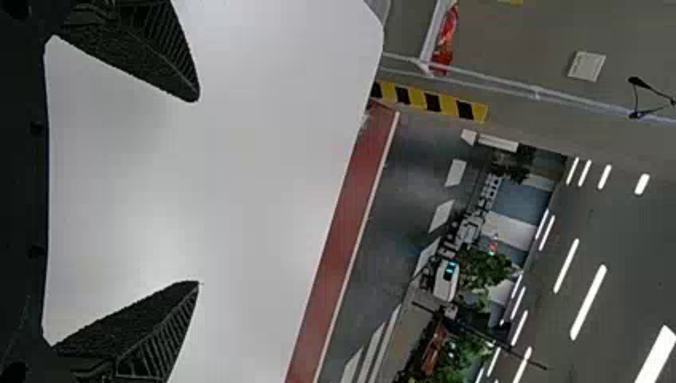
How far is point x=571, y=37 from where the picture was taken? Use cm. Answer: 166.8 cm from the camera.
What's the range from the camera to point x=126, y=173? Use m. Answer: The depth is 0.238 m.
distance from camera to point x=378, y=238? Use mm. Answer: Its depth is about 3752 mm.
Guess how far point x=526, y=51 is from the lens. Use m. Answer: 1.760 m or so.
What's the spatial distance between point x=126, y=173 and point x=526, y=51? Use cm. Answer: approx 201.3 cm
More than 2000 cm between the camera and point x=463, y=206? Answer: No.
